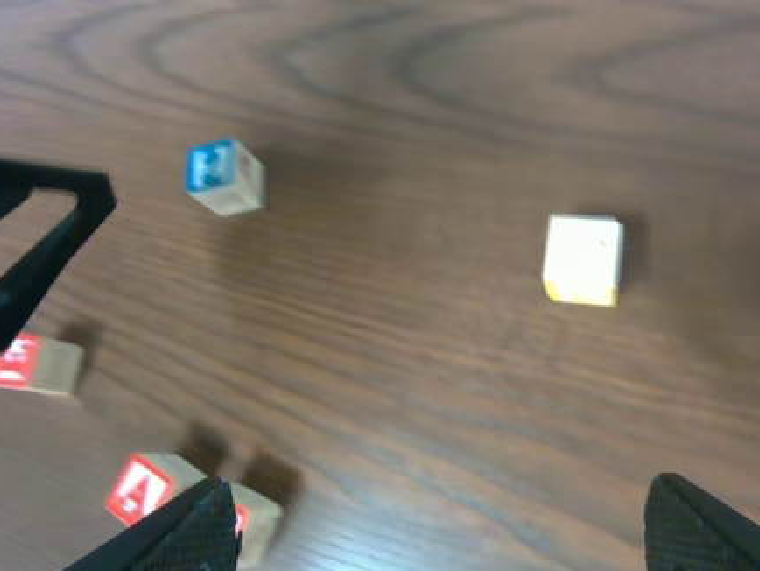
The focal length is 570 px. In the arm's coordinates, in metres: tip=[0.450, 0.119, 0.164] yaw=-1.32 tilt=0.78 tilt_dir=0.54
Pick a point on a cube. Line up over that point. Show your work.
Cube: pixel (225, 176)
Spot straight below the gripper: (537, 507)
Error right in the picture: about -0.157 m
Error up in the picture: about 0.169 m
Picture right, in the arm's axes = (cos(yaw), sin(yaw)) = (cos(-1.32), sin(-1.32)) = (0.248, -0.969)
Picture up, in the arm's axes = (-sin(yaw), cos(yaw)) = (0.969, 0.248)
Move = error right * picture right + error up * picture up = -0.157 * (0.248, -0.969) + 0.169 * (0.969, 0.248) = (0.125, 0.194) m
Target = tip + move = (0.450, 0.119) + (0.125, 0.194) = (0.575, 0.313) m
Distance to move = sqrt(0.125^2 + 0.194^2) = 0.231 m
Already lined up (within 0.02 m)? 0.231 >= 0.02, so no
